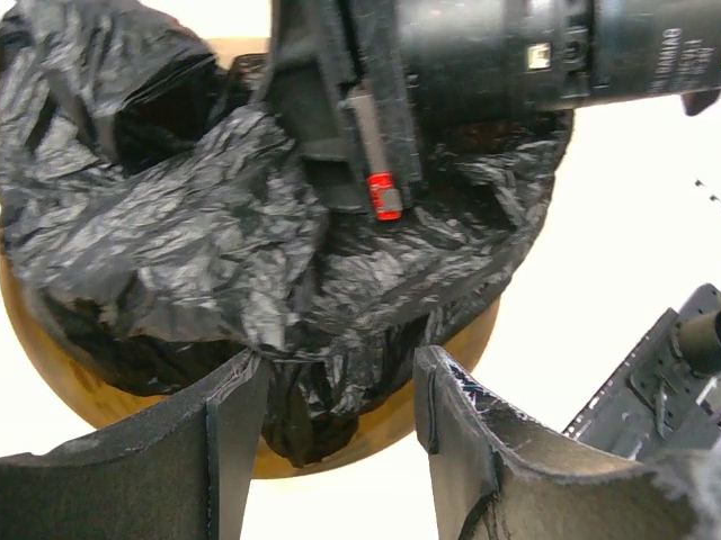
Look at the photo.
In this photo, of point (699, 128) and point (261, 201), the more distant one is point (699, 128).
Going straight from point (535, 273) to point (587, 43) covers 43.5 centimetres.
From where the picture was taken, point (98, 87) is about 17.5 centimetres away.
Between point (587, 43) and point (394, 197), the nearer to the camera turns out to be point (587, 43).
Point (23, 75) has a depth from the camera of 18.3 centimetres.
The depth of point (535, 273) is 54.8 centimetres.
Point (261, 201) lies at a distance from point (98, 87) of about 7.2 centimetres.
